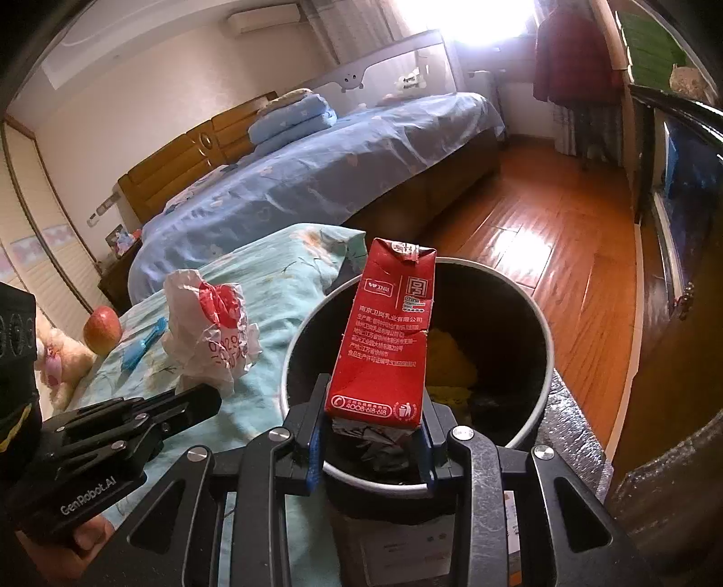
- What distance separates the bin @ (538, 407) from the camera? Don't use digits.
- thirteen centimetres
- Give the 3D distance separating point (156, 269) and the bin @ (538, 407). Don't use digits.
- sixty-eight centimetres
- How much is the distance from the red carton @ (384, 334) to point (383, 508)? Don't use digits.
- thirteen centimetres
- Find the depth of the red carton @ (384, 334). Don't use digits.
- ten centimetres
